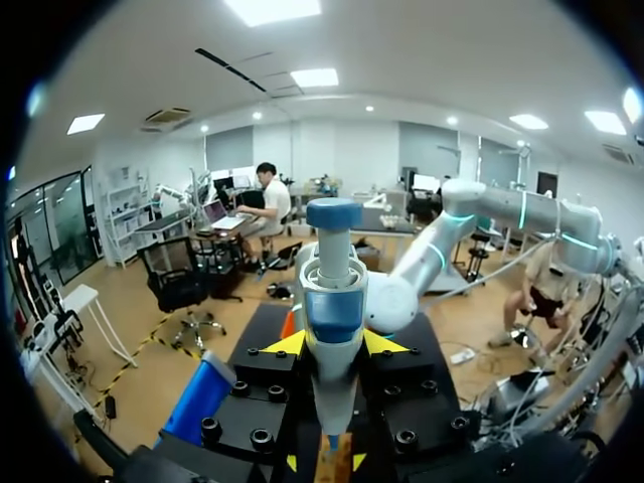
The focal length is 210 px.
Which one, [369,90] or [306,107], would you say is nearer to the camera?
[369,90]

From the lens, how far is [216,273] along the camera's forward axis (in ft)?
7.47

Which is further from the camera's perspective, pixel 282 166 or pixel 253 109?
pixel 282 166

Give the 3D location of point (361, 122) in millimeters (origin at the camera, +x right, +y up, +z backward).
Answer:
(717, 3156, -4503)

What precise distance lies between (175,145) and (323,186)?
13.436 ft

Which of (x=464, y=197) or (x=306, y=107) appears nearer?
(x=464, y=197)

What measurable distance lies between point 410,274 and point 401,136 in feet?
17.35

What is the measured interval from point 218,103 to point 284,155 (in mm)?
2413

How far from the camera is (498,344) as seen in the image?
1.36m

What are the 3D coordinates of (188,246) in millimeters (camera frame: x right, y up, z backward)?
(-962, 36, -1200)

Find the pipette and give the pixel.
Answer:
(332, 333)

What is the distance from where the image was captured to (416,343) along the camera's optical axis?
0.64 meters

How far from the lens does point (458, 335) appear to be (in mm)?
1566

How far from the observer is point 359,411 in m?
0.43

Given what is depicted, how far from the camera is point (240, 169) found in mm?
5145

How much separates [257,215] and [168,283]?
132.8 cm

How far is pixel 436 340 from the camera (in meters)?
0.65

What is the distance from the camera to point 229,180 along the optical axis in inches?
202.74
